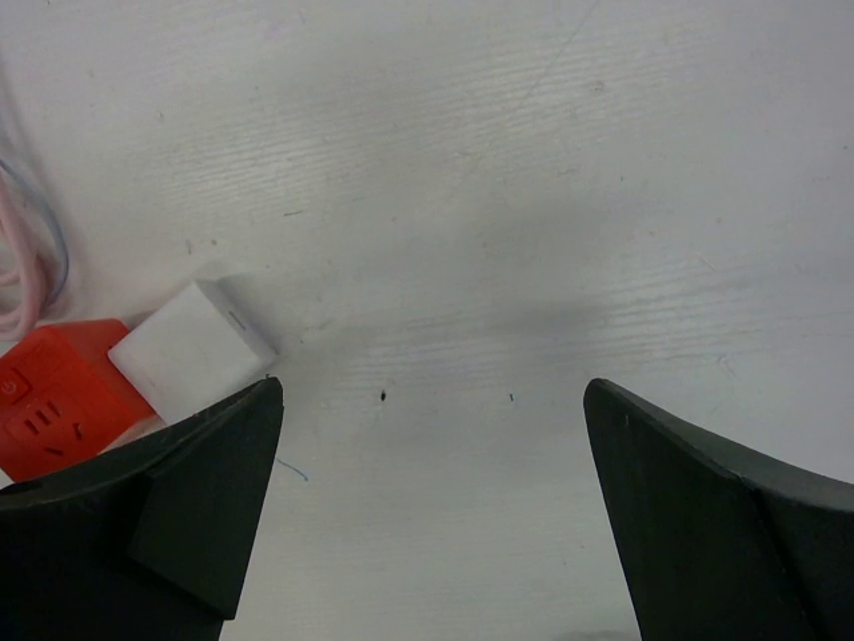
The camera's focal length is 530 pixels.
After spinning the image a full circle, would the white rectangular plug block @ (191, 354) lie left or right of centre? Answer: Left.
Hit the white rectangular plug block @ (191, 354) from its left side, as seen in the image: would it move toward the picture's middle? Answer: Yes.
